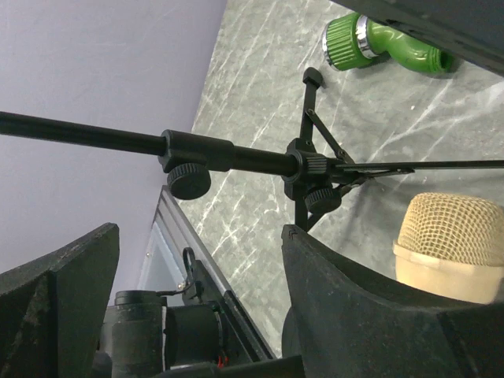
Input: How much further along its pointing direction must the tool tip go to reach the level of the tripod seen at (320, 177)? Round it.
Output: around 6cm
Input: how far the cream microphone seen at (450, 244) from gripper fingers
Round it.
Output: around 12cm
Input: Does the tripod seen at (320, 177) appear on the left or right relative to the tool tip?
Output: right
